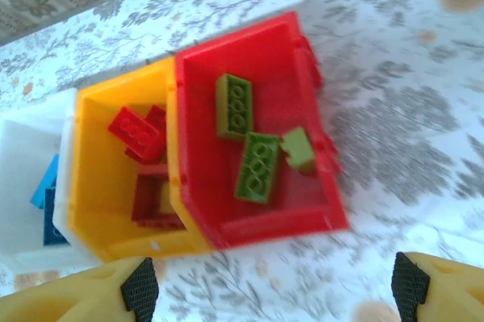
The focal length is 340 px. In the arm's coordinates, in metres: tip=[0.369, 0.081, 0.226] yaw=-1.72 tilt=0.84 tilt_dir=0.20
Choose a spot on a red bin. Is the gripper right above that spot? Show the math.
Red bin: at (275, 225)
Going straight down, the gripper lands at: (364, 262)
Gap right in the picture ≈ -0.062 m
Gap up in the picture ≈ 0.031 m
Picture right, in the arm's axes = (cos(yaw), sin(yaw)) = (cos(-1.72), sin(-1.72)) = (-0.149, -0.989)
Picture up, in the arm's axes = (-sin(yaw), cos(yaw)) = (0.989, -0.149)
Move = gap right × picture right + gap up × picture up = -0.062 × (-0.149, -0.989) + 0.031 × (0.989, -0.149) = (0.040, 0.057) m
New position = tip + move = (0.369, 0.081) + (0.040, 0.057) = (0.409, 0.138) m
Distance to move = √(0.040² + 0.057²) = 0.070 m
Lined up (within 0.02 m)? 0.070 ≥ 0.02, so no
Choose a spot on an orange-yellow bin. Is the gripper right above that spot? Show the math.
Orange-yellow bin: at (94, 160)
Going straight down, the gripper lands at: (364, 262)
Gap right in the picture ≈ -0.245 m
Gap up in the picture ≈ 0.102 m
Picture right, in the arm's axes = (cos(yaw), sin(yaw)) = (cos(-1.72), sin(-1.72)) = (-0.149, -0.989)
Picture up, in the arm's axes = (-sin(yaw), cos(yaw)) = (0.989, -0.149)
Move = gap right × picture right + gap up × picture up = -0.245 × (-0.149, -0.989) + 0.102 × (0.989, -0.149) = (0.137, 0.227) m
New position = tip + move = (0.369, 0.081) + (0.137, 0.227) = (0.506, 0.308) m
Distance to move = √(0.137² + 0.227²) = 0.265 m
Lined up (within 0.02 m)? 0.265 ≥ 0.02, so no
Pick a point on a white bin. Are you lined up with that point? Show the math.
White bin: at (16, 160)
Going straight down, the gripper lands at: (364, 262)
Gap right in the picture ≈ -0.375 m
Gap up in the picture ≈ 0.119 m
Picture right, in the arm's axes = (cos(yaw), sin(yaw)) = (cos(-1.72), sin(-1.72)) = (-0.149, -0.989)
Picture up, in the arm's axes = (-sin(yaw), cos(yaw)) = (0.989, -0.149)
Move = gap right × picture right + gap up × picture up = -0.375 × (-0.149, -0.989) + 0.119 × (0.989, -0.149) = (0.174, 0.353) m
New position = tip + move = (0.369, 0.081) + (0.174, 0.353) = (0.543, 0.434) m
Distance to move = √(0.174² + 0.353²) = 0.394 m
Lined up (within 0.02 m)? 0.394 ≥ 0.02, so no
